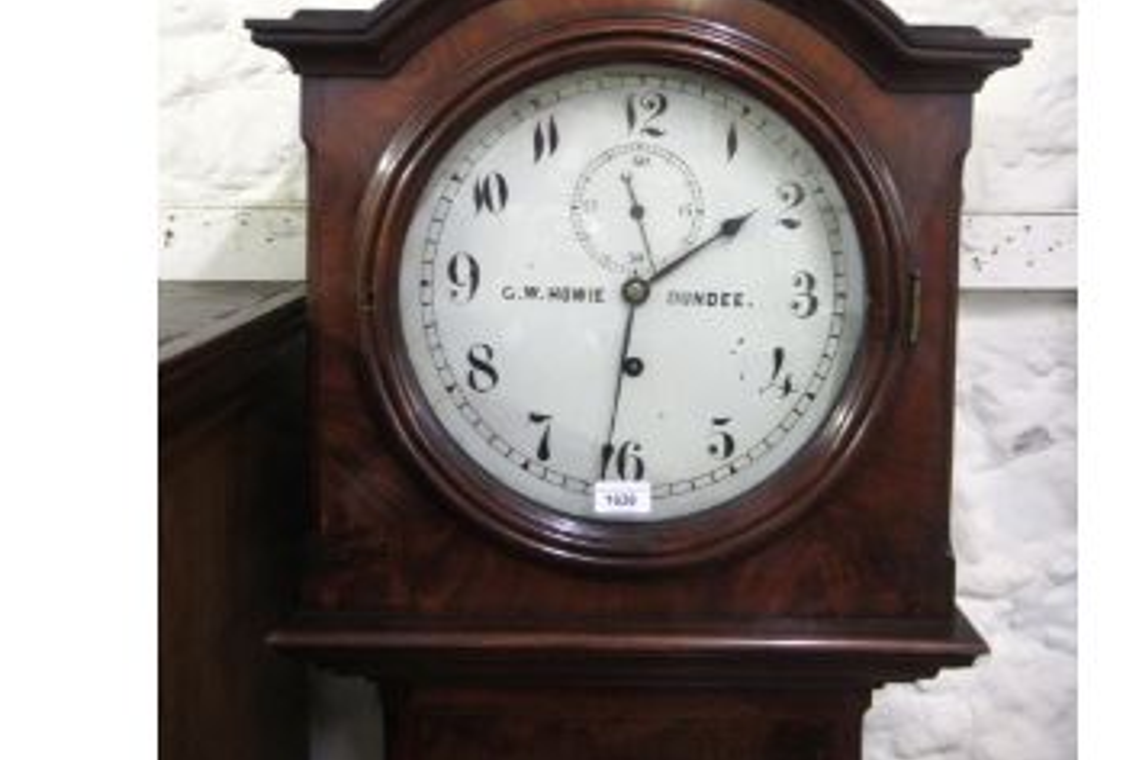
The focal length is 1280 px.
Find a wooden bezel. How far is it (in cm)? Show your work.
Location: (535, 516)
Edge pixels: (561, 561), (696, 20)
Size in pixels = sqrt((696 - 561)^2 + (561 - 20)^2) = 558 px
True size: about 36.5 cm
Depth = focal length * true size / size in pixels = 1280 * 36.5 / 558 = 83.7 cm
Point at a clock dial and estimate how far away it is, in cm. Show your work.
Location: (632, 291)
Edge pixels: (400, 310), (863, 275)
Size in pixels = sqrt((863 - 400)^2 + (310 - 275)^2) = 464 px
True size: about 31.2 cm
Depth = focal length * true size / size in pixels = 1280 * 31.2 / 464 = 86.1 cm
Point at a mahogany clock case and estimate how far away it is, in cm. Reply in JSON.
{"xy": [603, 11], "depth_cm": 84.5}
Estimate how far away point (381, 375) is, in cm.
83.6
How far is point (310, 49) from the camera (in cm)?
84.1
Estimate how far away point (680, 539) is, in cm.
84.0
